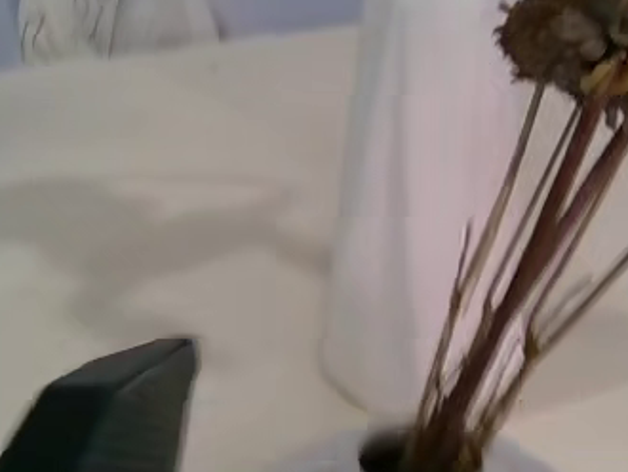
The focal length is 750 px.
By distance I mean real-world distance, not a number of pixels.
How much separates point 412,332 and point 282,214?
0.198 meters

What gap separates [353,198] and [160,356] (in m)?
0.171

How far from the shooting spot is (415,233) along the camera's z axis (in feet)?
0.803

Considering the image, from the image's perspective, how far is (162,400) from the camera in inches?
3.48

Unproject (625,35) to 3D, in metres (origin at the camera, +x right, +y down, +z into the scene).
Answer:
(0.047, -0.030, 0.112)

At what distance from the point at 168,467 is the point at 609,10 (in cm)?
9.0

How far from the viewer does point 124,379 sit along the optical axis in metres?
0.079

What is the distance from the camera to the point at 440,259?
246mm

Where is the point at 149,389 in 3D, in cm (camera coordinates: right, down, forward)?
(-1.8, 1.7, 8.4)

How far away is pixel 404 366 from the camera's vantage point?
0.263 metres

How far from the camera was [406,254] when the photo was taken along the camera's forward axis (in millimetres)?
248

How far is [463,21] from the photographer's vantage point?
0.228 m

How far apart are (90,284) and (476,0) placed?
0.236 meters

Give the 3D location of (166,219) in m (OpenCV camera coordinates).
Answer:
(-0.083, -0.008, 0.439)

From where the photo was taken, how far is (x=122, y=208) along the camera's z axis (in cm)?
45.4

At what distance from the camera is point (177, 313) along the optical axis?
0.352 m

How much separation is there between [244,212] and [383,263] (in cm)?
20.6

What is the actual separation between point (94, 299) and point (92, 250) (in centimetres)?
5.2
